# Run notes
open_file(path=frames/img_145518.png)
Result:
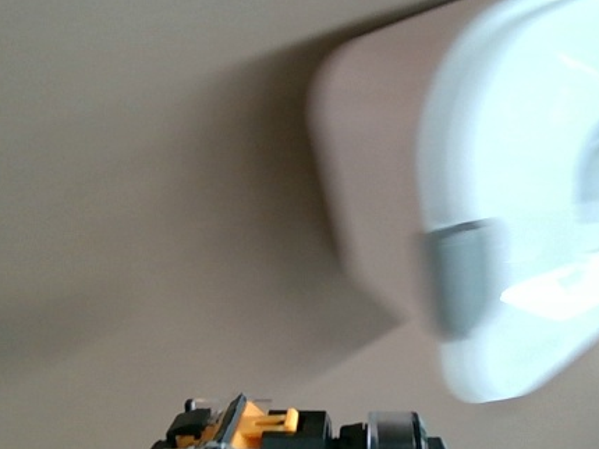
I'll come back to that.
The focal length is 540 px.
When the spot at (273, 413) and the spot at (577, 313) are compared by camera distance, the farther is the spot at (577, 313).
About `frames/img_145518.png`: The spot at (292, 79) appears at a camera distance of 35.4 cm.
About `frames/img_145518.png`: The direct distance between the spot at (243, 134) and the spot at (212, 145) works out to 2.1 cm.
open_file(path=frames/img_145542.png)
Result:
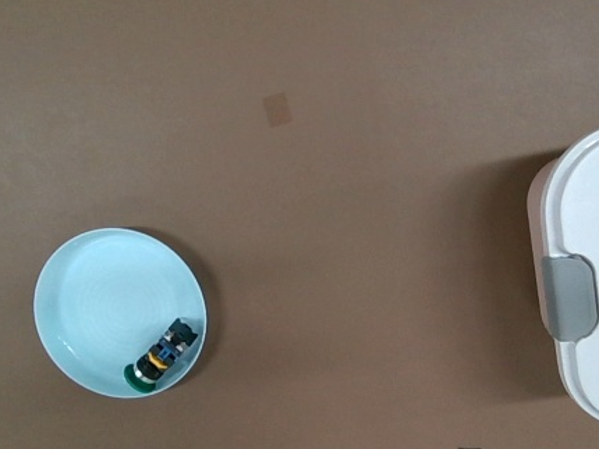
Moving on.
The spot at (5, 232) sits 59.3 cm from the camera.
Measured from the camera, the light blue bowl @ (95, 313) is 59.0 cm away.
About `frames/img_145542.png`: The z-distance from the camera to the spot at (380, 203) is 54.4 cm.
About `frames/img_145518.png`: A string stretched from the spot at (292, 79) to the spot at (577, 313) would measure 23.8 cm.
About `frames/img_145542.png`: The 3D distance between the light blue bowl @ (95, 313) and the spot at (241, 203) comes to 20.1 cm.
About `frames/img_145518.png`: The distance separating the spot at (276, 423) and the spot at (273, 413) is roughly 0.6 cm.
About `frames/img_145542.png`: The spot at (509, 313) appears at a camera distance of 54.2 cm.
